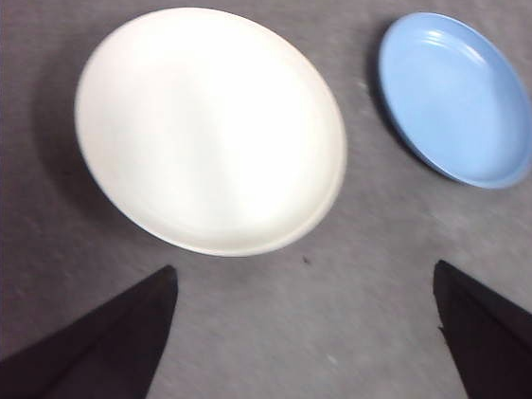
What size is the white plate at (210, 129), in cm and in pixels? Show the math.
Actual span ≈ 20.5 cm
Opposite edges: (84, 68), (336, 195)
Apparent span = sqrt((336 - 84)^2 + (195 - 68)^2) = 282 px
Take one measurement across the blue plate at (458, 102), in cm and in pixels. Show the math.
Actual span ≈ 20.9 cm
Opposite edges: (387, 31), (527, 172)
Apparent span = sqrt((527 - 387)^2 + (172 - 31)^2) = 199 px
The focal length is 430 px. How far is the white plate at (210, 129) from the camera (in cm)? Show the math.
Distance = focal length * actual span / apparent span = 430 * 20.5 / 282 = 31.3 cm
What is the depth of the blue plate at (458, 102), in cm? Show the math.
Distance = focal length * actual span / apparent span = 430 * 20.9 / 199 = 45.2 cm
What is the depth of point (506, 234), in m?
0.442
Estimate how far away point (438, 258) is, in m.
0.397
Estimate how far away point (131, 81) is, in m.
0.325
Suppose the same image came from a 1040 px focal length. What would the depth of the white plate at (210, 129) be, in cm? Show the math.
Distance = focal length * actual span / apparent span = 1040 * 20.5 / 282 = 75.6 cm
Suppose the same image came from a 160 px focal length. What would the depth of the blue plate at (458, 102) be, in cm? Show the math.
Distance = focal length * actual span / apparent span = 160 * 20.9 / 199 = 16.8 cm
